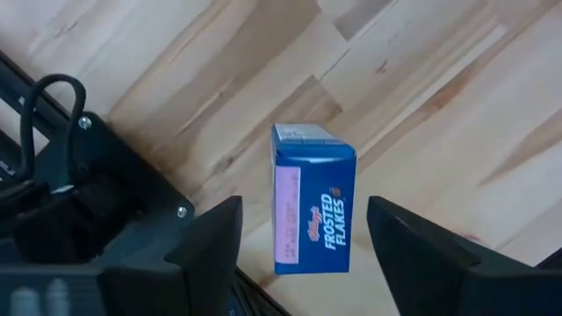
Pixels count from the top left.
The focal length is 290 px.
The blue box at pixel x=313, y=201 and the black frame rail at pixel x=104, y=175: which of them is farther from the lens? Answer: black frame rail
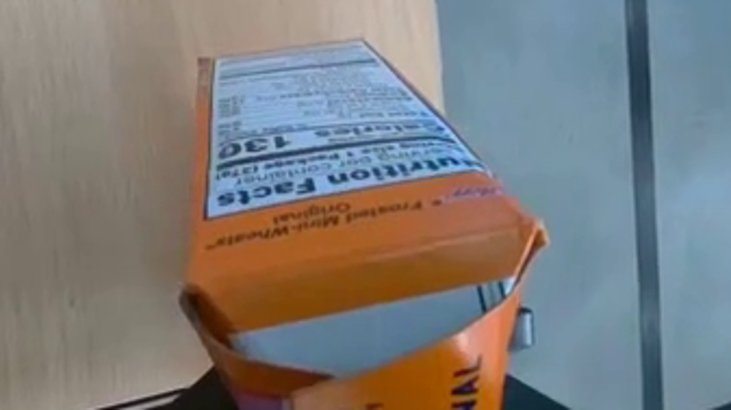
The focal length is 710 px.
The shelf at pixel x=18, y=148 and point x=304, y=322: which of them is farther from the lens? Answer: shelf at pixel x=18, y=148
